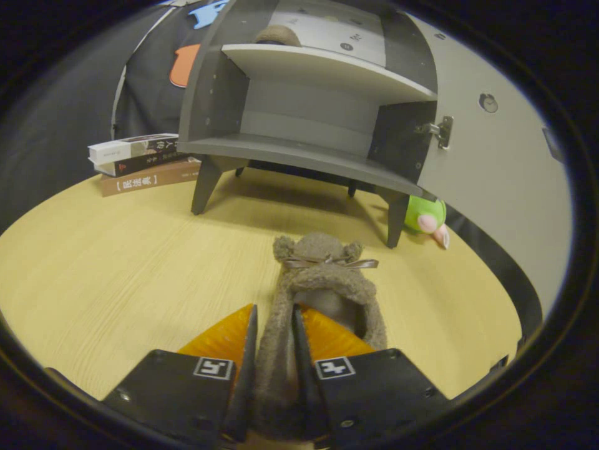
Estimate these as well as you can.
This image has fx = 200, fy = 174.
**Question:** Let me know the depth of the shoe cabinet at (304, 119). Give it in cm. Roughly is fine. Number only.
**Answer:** 45

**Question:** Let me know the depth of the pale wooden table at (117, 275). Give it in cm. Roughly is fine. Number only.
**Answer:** 14

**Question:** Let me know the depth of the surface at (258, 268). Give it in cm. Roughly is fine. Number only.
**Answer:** 22

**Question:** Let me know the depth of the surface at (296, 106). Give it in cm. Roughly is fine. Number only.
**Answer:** 42

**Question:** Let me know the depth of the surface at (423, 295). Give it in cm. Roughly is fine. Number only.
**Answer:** 23

